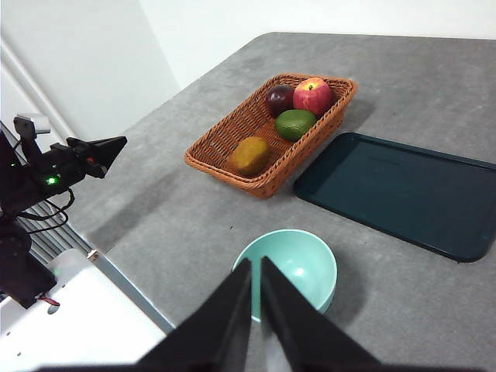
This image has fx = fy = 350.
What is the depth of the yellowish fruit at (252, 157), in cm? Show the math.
True size ≈ 5.6 cm
Edge pixels: (237, 145), (263, 166)
Size in pixels = √((263 − 237)² + (166 − 145)²) = 33 px
Distance = focal length × true size ÷ size in pixels = 350 × 5.6 ÷ 33 = 59.4 cm
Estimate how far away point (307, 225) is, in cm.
49.6
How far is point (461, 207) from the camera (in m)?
0.440
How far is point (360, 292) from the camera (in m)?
0.404
